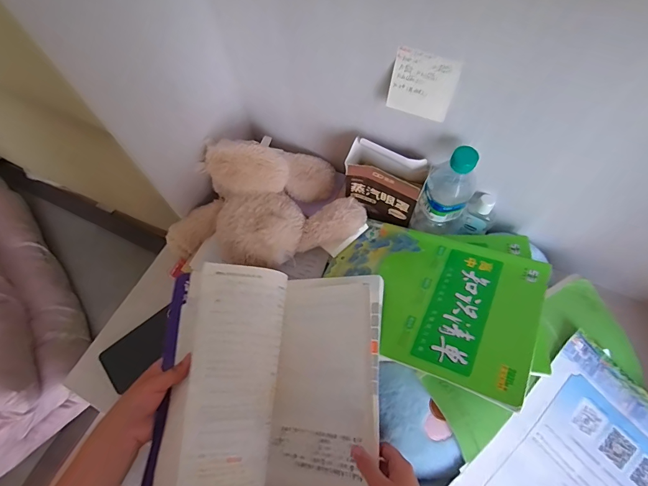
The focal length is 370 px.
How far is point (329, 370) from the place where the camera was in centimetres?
49.0

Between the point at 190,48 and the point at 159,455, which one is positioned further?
the point at 190,48

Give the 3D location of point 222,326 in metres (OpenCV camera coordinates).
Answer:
(-0.127, 0.104, 0.459)

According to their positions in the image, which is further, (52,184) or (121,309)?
(52,184)

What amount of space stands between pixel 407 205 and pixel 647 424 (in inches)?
16.61

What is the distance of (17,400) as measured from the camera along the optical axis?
65.2cm

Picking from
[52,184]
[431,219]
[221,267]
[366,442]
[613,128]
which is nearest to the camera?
[613,128]

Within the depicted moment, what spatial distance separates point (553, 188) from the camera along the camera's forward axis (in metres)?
0.481

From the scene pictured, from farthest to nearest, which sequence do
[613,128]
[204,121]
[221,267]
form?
[204,121]
[221,267]
[613,128]

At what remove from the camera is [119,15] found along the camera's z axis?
44.3 cm

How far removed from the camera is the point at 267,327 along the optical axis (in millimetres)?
496

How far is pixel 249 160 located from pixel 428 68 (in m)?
0.281

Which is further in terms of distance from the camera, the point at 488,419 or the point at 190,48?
the point at 190,48

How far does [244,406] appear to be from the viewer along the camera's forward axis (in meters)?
0.443

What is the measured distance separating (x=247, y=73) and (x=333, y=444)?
0.566 metres

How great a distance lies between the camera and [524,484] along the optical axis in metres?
0.456

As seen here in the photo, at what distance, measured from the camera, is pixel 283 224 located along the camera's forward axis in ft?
1.747

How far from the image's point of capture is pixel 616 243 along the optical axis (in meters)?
0.515

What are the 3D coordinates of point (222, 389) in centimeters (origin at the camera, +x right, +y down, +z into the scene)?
(-11.8, 17.2, 43.2)

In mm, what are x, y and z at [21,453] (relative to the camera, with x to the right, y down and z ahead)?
(-612, 427, 747)

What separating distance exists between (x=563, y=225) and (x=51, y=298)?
1051 mm

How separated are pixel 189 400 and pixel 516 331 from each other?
1.296 feet

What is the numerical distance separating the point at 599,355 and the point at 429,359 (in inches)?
9.65
